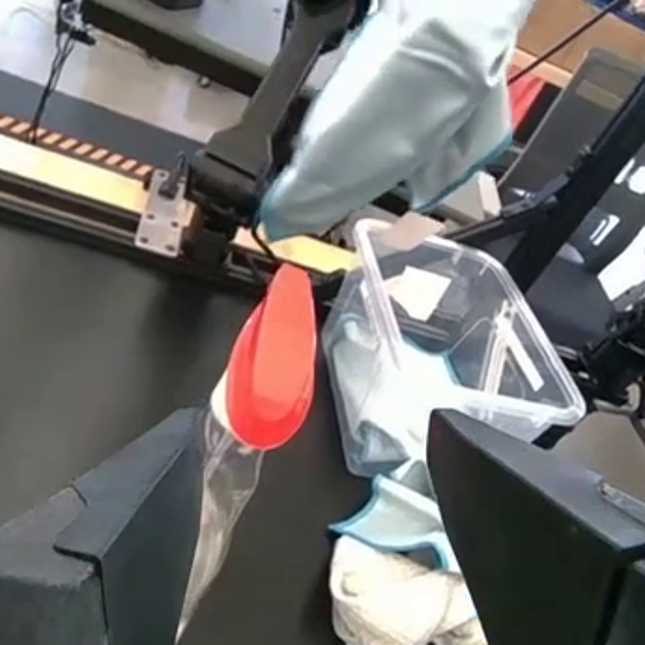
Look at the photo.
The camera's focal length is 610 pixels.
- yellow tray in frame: No
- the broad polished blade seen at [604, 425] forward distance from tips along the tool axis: Broad polished blade not found
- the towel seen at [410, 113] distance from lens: 39.1 cm
